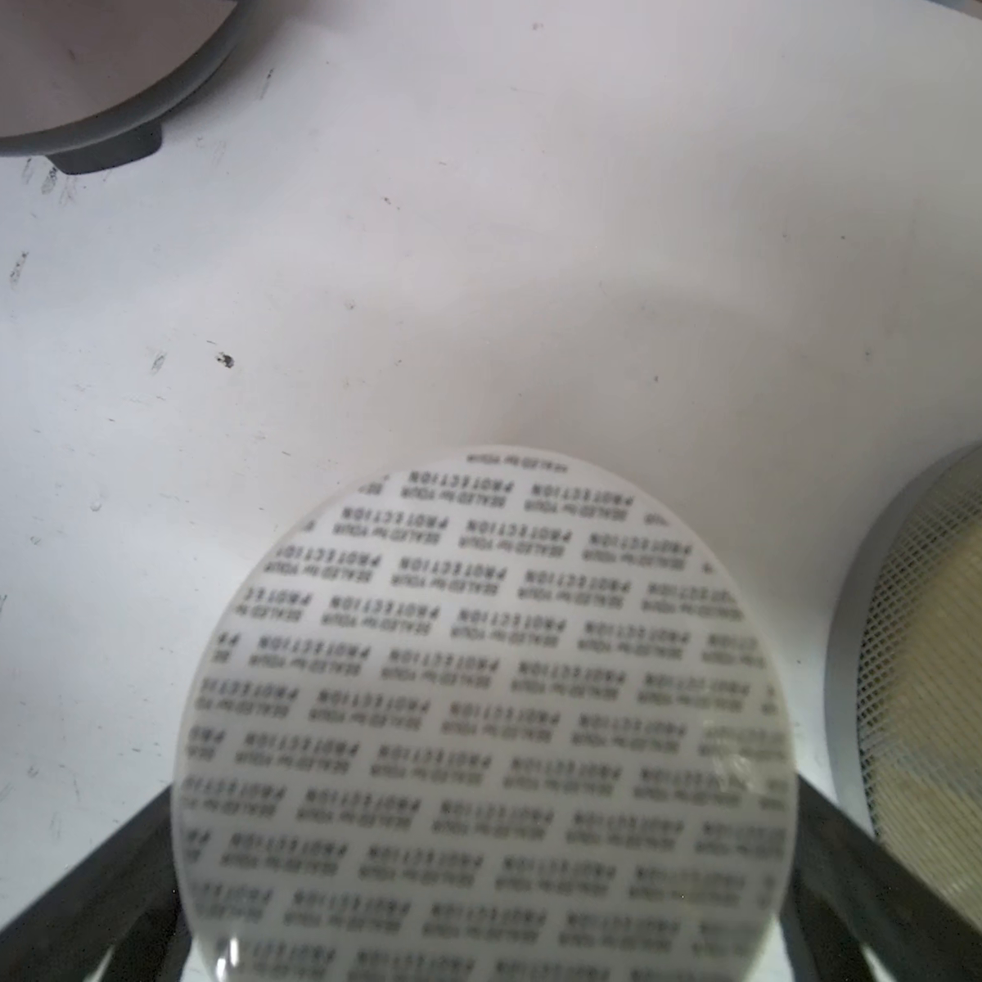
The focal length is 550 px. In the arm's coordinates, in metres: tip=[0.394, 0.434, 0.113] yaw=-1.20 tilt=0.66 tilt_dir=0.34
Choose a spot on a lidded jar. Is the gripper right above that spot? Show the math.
Lidded jar: pixel (486, 722)
Spot straight below the gripper: (492, 799)
Offset right in the image ≈ -0.002 m
Offset up in the image ≈ 0.017 m
Image right, in the arm's axes = (cos(yaw), sin(yaw)) = (cos(-1.20), sin(-1.20)) = (0.362, -0.932)
Image up, in the arm's axes = (-sin(yaw), cos(yaw)) = (0.932, 0.362)
Move = offset right × image right + offset up × image up = -0.002 × (0.362, -0.932) + 0.017 × (0.932, 0.362) = (0.015, 0.008) m
Goal = tip + move = (0.394, 0.434) + (0.015, 0.008) = (0.409, 0.442) m
Distance to move = √(0.015² + 0.008²) = 0.017 m
Lined up (within 0.02 m)? 0.017 < 0.02, so yes
